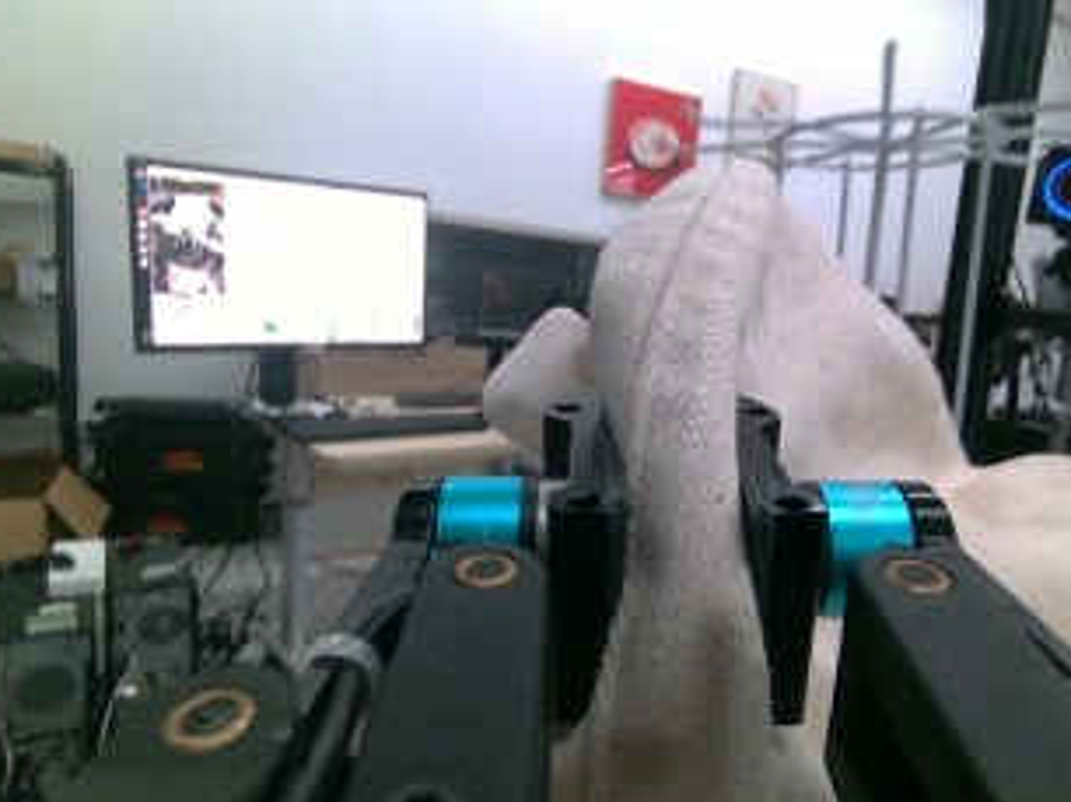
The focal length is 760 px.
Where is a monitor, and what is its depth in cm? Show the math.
Pixel: (278, 257)
Opposite edges: (133, 253), (426, 278)
Apparent span = sqrt((426 - 133)^2 + (278 - 253)^2) = 294 px
Real span: about 59.9 cm
Distance = focal length * real span / apparent span = 760 * 59.9 / 294 = 154.8 cm
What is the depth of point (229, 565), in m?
2.447
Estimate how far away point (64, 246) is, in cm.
243.0
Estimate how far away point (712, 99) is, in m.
3.522
